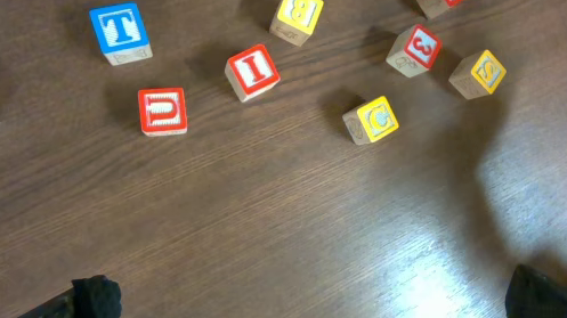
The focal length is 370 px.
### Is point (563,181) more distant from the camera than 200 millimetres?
Yes

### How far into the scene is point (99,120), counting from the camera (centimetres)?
Around 28.1 centimetres

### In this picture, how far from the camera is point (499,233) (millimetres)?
Around 367 millimetres

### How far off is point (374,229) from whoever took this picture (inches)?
Around 13.1 inches

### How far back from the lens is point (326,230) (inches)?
Around 12.7 inches

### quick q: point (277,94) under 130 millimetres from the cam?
No

